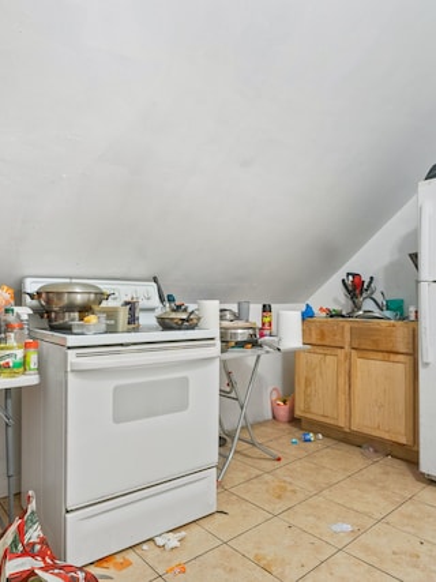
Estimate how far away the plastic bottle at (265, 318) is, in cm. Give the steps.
Edges: (266, 303), (265, 337)
True span ~ 20.4 cm
Span in the image = sqrt((266 - 265)**2 + (337 - 303)**2) = 34 px
Focal length ~ 420 px
Depth = focal length * true span / span in the image = 420 * 20.4 / 34 = 252.0 cm
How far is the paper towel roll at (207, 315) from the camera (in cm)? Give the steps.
Edges: (208, 299), (208, 329)
True span ~ 15.6 cm
Span in the image = 329 - 299 = 30 px
Depth = focal length * true span / span in the image = 420 * 15.6 / 30 = 218.4 cm
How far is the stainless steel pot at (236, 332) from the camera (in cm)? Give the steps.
Edges: (219, 331), (258, 331)
True span ~ 20.5 cm
Span in the image = 258 - 219 = 39 px
Depth = focal length * true span / span in the image = 420 * 20.5 / 39 = 220.8 cm
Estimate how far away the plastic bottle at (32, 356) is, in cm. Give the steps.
Edges: (31, 339), (31, 373)
True span ~ 12.9 cm
Span in the image = 373 - 339 = 34 px
Depth = focal length * true span / span in the image = 420 * 12.9 / 34 = 159.4 cm
